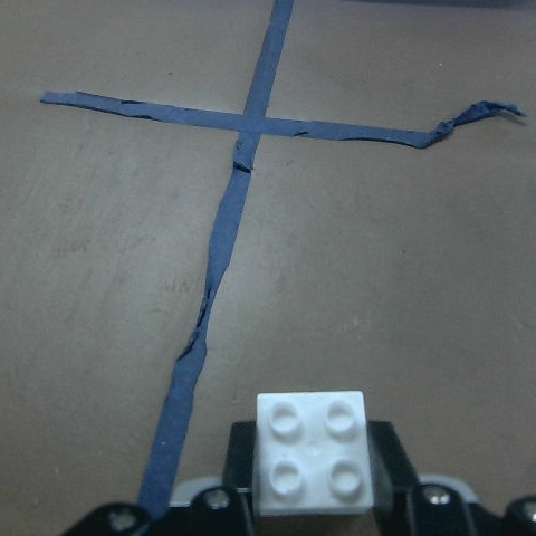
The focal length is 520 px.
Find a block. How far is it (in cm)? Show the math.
Pixel: (312, 462)
Endpoints: (311, 393), (314, 513)
Span in the image = √((314 − 311)² + (513 − 393)²) = 120 px
Physical span ≈ 3.2 cm
Depth = focal length × physical span / span in the image = 520 × 3.2 / 120 = 13.9 cm
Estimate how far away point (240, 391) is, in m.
0.174
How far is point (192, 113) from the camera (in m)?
0.238
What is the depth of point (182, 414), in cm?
17.1
